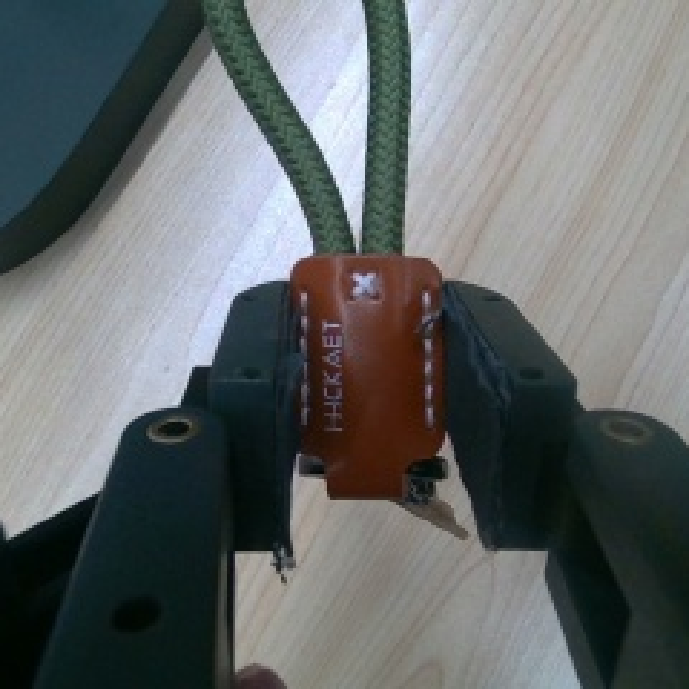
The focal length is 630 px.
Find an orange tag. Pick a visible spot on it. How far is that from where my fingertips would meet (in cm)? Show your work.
Where the fingertips would meet: at (355, 317), depth: about 10.8 cm
Orange tag: at (366, 297), depth: about 9.8 cm
Ahead = object depth - fingertip depth = 9.8 - 10.8 = -1.0 cm
Right of the fingertips: about 0.1 cm
Down from the fingertips: about -0.3 cm
Total distance = sqrt(ahead^2 + right^2 + down^2) = sqrt((-1.0)^2 + 0.1^2 + (-0.3)^2) = 1.0 cm
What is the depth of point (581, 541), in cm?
7.5
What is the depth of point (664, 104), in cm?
22.3
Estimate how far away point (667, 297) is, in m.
0.22
